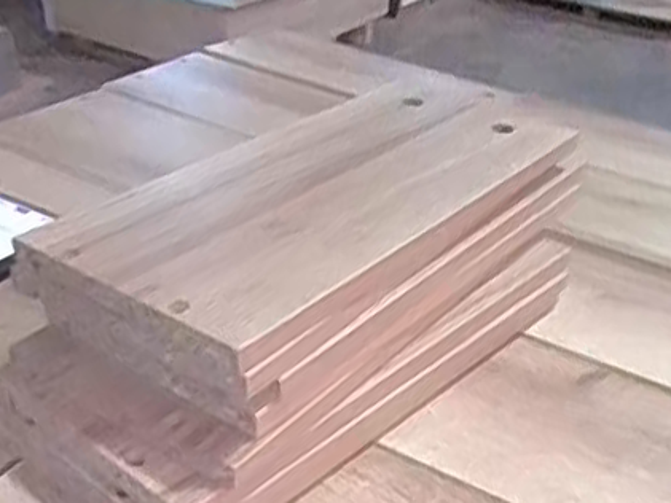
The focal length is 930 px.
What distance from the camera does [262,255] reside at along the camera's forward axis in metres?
0.41

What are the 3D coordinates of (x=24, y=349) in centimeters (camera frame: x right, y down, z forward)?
(-13.9, 4.4, 42.4)

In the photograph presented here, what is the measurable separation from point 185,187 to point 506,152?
0.18 meters

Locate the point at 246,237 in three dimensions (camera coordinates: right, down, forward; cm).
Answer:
(-4.0, -0.6, 42.1)

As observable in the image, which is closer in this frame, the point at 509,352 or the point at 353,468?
the point at 353,468

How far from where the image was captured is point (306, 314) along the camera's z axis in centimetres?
37.4

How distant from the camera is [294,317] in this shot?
1.208ft

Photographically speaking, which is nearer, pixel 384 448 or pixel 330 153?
pixel 384 448

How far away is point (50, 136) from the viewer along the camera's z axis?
778mm

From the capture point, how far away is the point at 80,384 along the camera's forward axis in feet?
1.33

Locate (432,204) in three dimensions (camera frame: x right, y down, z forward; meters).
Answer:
(0.049, -0.023, 0.464)

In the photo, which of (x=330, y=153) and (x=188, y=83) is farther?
(x=188, y=83)

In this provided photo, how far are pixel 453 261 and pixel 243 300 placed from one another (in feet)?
0.46

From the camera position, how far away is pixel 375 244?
42.1 cm

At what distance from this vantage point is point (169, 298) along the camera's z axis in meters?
0.37

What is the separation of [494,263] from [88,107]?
46.1 centimetres

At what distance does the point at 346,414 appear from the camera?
42.1cm

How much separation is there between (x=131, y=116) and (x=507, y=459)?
1.717 feet

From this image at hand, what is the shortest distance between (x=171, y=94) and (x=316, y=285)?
56.3 centimetres

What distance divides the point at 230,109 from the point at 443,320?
519 mm

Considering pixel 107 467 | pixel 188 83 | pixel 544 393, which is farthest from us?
pixel 188 83

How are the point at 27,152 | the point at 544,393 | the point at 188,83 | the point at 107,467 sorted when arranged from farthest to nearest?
the point at 188,83 → the point at 27,152 → the point at 544,393 → the point at 107,467

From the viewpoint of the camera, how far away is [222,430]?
375 mm
